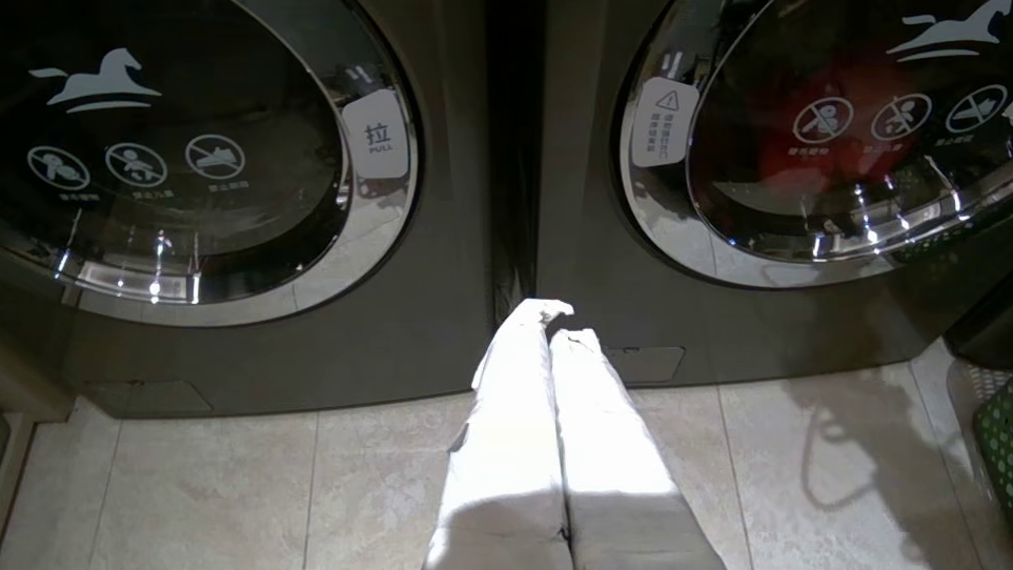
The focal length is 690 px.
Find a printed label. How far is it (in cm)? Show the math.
Position in the image: (668, 100)
Opposite edges: (634, 118), (689, 131)
Apparent size = sqrt((689 - 634)^2 + (131 - 118)^2) = 57 px
Actual size: about 5.6 cm
Distance from the camera = focal length * actual size / apparent size = 690 * 5.6 / 57 = 67.8 cm
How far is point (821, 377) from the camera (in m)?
1.175
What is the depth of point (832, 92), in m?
0.641
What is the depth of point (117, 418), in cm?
115.7
